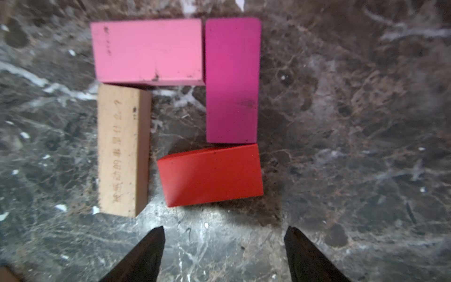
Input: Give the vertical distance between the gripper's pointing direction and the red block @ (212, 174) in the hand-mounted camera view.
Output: up 3 cm
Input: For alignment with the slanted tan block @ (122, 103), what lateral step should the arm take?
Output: left 6 cm
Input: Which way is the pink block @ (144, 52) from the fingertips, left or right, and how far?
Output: left 4 cm
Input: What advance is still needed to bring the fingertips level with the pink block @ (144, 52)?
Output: approximately 3 cm
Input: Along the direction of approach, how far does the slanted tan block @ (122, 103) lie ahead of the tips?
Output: approximately 3 cm
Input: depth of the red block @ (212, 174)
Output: approximately 9 cm
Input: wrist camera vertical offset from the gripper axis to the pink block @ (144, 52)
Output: up 9 cm
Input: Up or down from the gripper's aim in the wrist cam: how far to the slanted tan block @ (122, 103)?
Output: up 7 cm
